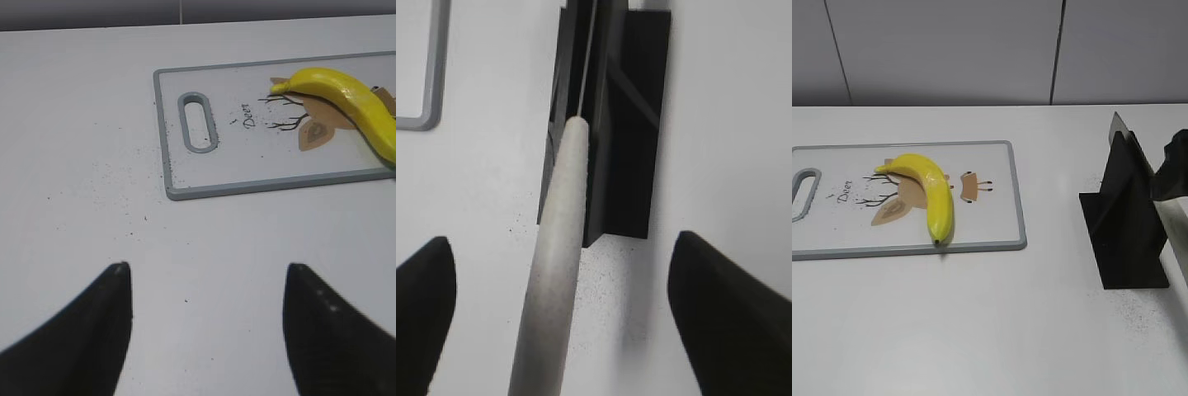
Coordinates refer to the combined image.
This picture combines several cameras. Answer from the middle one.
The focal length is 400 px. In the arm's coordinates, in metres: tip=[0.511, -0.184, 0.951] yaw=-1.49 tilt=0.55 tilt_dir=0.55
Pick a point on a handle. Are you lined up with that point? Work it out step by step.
Handle: at (554, 273)
Going straight down, the gripper lands at: (582, 255)
Error right in the image ≈ -0.010 m
Error up in the image ≈ -0.006 m
Image right, in the arm's axes = (cos(yaw), sin(yaw)) = (cos(-1.49), sin(-1.49)) = (0.081, -0.997)
Image up, in the arm's axes = (-sin(yaw), cos(yaw)) = (0.997, 0.081)
Move = error right · image right + error up · image up = -0.010 · (0.081, -0.997) + (-0.006) · (0.997, 0.081) = (-0.007, 0.009) m
New position = tip + move = (0.511, -0.184) + (-0.007, 0.009) = (0.504, -0.175) m
Length of the move = √((-0.007)² + 0.009²) = 0.011 m
Lined up (within 0.02 m)? 0.011 < 0.02, so yes
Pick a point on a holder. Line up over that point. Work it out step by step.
Holder: at (624, 124)
Going straight down, the gripper lands at: (582, 255)
Error right in the image ≈ 0.004 m
Error up in the image ≈ 0.073 m
Image right, in the arm's axes = (cos(yaw), sin(yaw)) = (cos(-1.49), sin(-1.49)) = (0.081, -0.997)
Image up, in the arm's axes = (-sin(yaw), cos(yaw)) = (0.997, 0.081)
Move = error right · image right + error up · image up = 0.004 · (0.081, -0.997) + 0.073 · (0.997, 0.081) = (0.073, 0.002) m
New position = tip + move = (0.511, -0.184) + (0.073, 0.002) = (0.584, -0.182) m
Length of the move = √(0.073² + 0.002²) = 0.073 m
Lined up to begin with (within 0.02 m)? 0.073 ≥ 0.02, so no
